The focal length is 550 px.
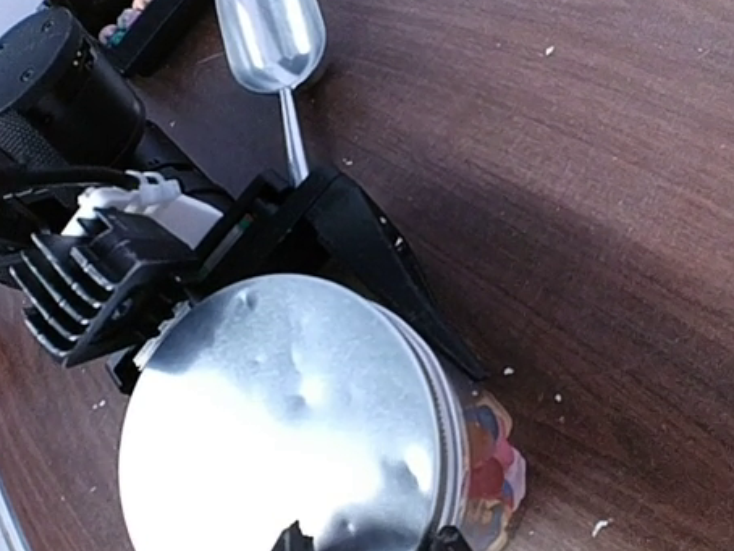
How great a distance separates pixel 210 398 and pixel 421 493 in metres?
0.06

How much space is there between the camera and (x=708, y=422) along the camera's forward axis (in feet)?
0.52

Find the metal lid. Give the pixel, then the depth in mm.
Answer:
[282,438], 116 mm

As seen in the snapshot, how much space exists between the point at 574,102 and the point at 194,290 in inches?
6.91

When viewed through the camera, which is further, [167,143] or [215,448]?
[167,143]

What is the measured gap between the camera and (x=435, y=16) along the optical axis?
278 millimetres

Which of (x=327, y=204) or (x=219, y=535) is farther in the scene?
(x=327, y=204)

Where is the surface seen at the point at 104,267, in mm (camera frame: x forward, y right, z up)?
(109, -56, 1)

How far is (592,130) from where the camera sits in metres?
0.21

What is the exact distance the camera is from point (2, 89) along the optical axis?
16.0cm

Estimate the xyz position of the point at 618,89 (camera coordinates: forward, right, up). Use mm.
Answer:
(214, 111, 81)

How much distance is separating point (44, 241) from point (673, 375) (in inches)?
7.62

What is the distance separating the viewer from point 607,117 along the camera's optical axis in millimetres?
213

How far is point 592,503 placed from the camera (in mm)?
167

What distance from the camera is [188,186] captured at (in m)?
0.22

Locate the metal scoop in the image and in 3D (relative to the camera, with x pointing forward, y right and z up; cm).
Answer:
(267, 8), at (28.3, -5.6, 15.1)

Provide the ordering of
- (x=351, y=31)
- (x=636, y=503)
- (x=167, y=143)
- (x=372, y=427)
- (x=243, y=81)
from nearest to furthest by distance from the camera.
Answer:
(x=372, y=427) < (x=636, y=503) < (x=167, y=143) < (x=243, y=81) < (x=351, y=31)

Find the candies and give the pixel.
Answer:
[489,459]

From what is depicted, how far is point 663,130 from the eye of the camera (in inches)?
7.82

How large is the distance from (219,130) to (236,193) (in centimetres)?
5.7
